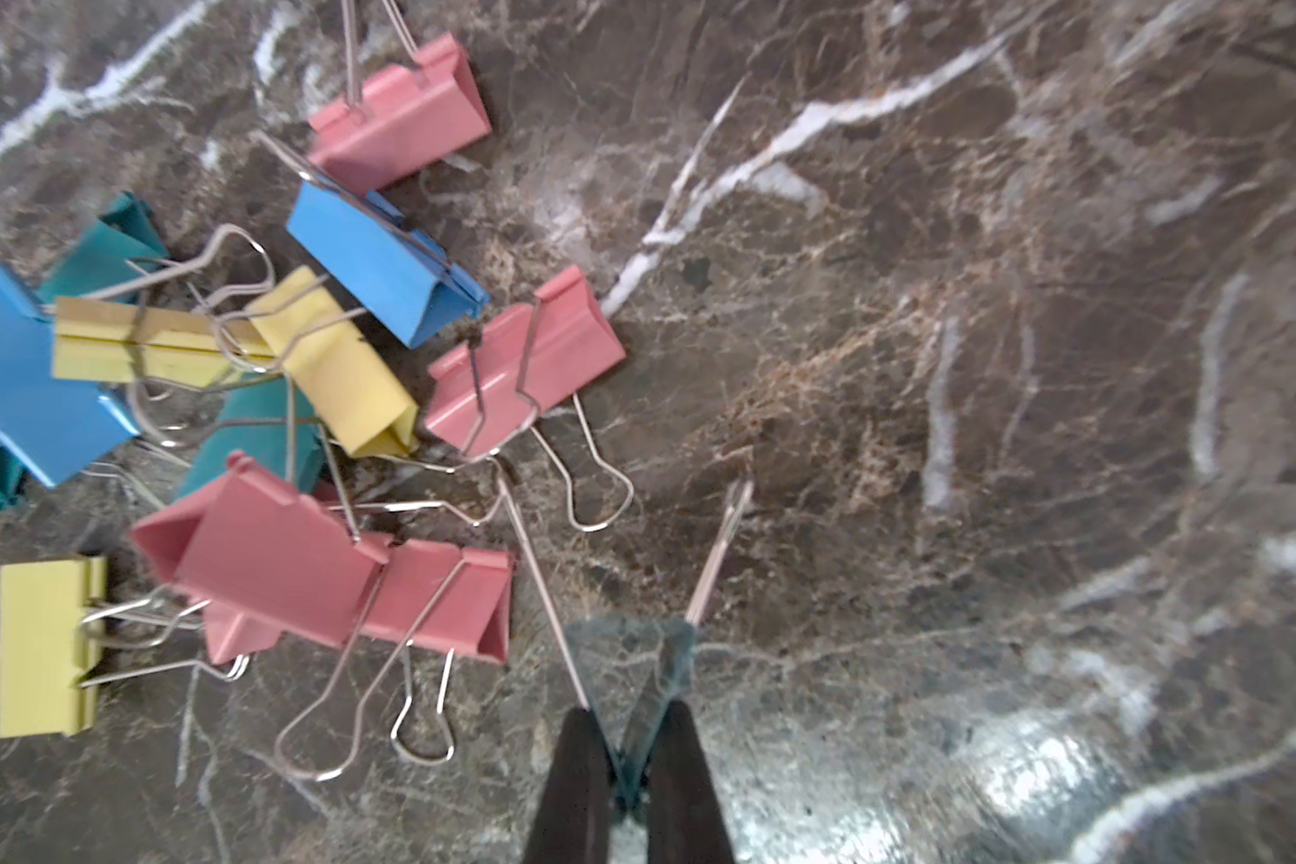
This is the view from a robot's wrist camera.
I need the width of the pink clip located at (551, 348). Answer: 2.9 centimetres
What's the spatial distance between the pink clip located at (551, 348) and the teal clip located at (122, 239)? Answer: 15.0 centimetres
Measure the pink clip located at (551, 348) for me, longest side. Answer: 5.3 centimetres
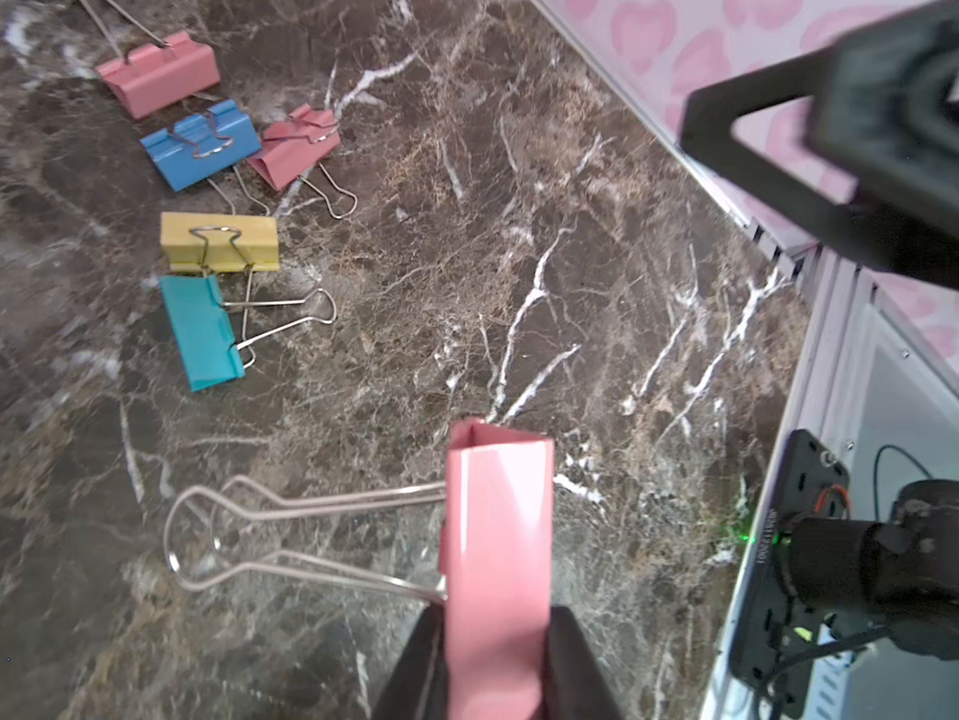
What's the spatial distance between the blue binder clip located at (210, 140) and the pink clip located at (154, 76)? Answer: 4.1 centimetres
